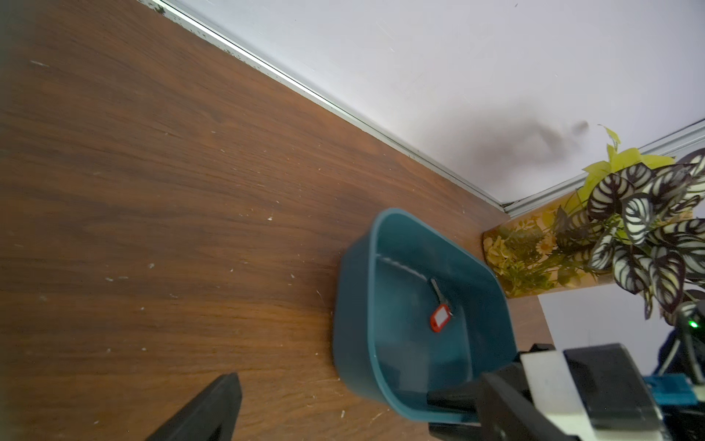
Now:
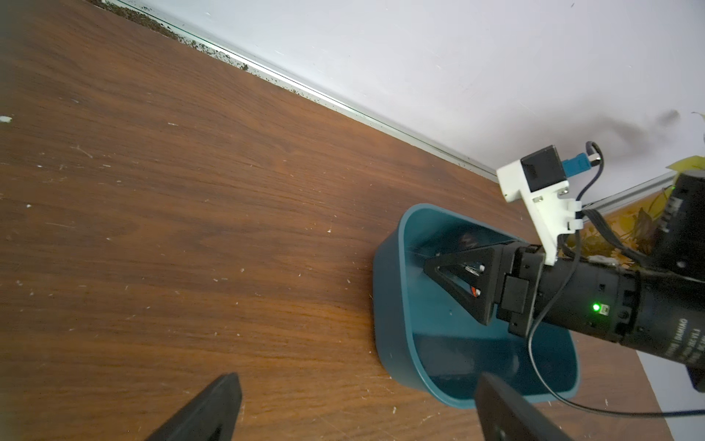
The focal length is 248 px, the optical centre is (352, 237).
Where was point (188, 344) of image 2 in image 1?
[61, 369]
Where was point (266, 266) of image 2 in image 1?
[186, 260]
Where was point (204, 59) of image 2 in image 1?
out of view
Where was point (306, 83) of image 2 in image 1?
[243, 44]
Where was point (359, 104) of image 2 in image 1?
[308, 80]
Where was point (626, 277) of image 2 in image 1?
moved
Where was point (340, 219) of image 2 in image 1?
[284, 205]
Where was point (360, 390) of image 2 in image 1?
[305, 397]
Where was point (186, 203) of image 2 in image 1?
[61, 175]
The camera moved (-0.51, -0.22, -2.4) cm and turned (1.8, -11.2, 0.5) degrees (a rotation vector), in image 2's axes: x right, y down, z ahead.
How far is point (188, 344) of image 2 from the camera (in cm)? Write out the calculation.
In image 1: (61, 369)
Lens distortion: small, but non-square pixels can throw off triangulation
Estimated depth ≈ 17.3 cm
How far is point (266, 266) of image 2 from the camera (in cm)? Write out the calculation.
In image 1: (186, 260)
Lens distortion: small
Without the rotation = (186, 260) rotated by (-1.8, 11.2, -0.5) degrees = (249, 266)
Parallax in x = 249 - 266 = -17 px
Pixels from centre = 249 - 352 = -103 px
Depth = (focal length · move right - pixels from centre · move ahead) / parallax = (248 · (-0.51) - (-103) · (-2.4)) / (-17) = (-126.48 - 247.2) / (-17) = -373.68 / (-17) = 22.0 cm
